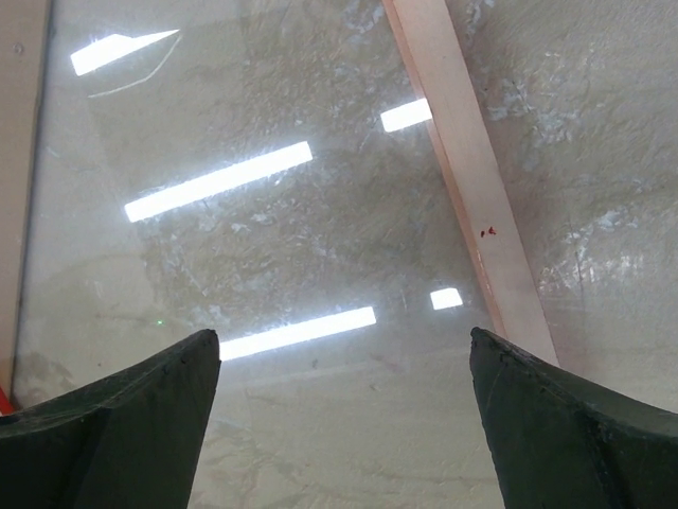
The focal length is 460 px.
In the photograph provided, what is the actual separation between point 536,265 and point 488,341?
67 mm

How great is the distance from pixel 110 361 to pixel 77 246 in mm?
68

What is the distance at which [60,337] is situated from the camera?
0.875 feet

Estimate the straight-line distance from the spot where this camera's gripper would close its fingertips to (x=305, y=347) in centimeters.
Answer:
8.0

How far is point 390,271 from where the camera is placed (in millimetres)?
200

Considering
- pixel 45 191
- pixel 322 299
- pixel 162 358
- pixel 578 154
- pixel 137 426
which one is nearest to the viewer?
pixel 137 426

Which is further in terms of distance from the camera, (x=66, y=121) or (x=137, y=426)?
(x=66, y=121)

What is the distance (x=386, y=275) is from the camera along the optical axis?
0.658ft

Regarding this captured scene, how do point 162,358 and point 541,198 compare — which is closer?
point 162,358

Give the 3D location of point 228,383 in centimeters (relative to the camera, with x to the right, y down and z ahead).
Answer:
(-5.9, 6.8, 24.4)

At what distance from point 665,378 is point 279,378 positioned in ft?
0.563

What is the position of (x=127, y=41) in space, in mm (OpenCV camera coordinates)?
(-91, -92, 200)

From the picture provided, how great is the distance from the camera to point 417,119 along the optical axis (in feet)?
0.583

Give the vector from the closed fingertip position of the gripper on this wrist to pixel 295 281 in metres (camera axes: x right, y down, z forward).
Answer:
(-0.022, -0.016, 0.066)

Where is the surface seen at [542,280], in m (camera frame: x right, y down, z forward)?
(0.082, 0.011, 0.183)

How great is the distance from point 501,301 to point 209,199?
137 mm

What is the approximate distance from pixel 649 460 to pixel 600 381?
14.9cm

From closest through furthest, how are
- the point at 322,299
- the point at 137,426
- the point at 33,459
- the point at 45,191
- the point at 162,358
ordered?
the point at 33,459 → the point at 137,426 → the point at 162,358 → the point at 322,299 → the point at 45,191

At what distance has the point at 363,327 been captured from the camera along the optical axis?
211 mm

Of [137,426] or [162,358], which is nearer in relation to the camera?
[137,426]

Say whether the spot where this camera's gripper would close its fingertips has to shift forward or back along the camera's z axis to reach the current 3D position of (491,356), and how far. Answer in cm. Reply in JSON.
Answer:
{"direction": "back", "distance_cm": 2.2}

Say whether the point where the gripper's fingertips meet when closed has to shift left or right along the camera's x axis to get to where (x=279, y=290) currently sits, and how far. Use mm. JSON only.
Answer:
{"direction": "left", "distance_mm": 30}

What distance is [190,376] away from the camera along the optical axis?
0.392ft

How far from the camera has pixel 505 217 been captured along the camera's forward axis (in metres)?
0.180

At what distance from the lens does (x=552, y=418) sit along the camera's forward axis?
0.088 metres

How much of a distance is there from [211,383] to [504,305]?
121 millimetres

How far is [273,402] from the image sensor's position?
0.239 m
